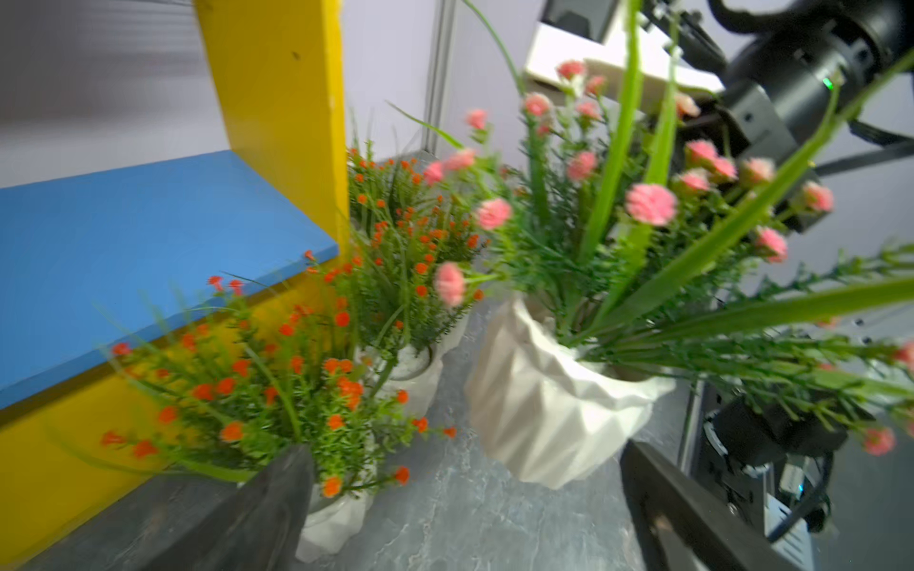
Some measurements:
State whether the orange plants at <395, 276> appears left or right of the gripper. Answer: left
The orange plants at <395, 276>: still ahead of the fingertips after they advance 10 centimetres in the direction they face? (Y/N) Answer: Y
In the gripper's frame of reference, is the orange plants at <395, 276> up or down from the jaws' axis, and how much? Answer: 2.7 centimetres down
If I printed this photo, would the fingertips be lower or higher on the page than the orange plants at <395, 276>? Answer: lower
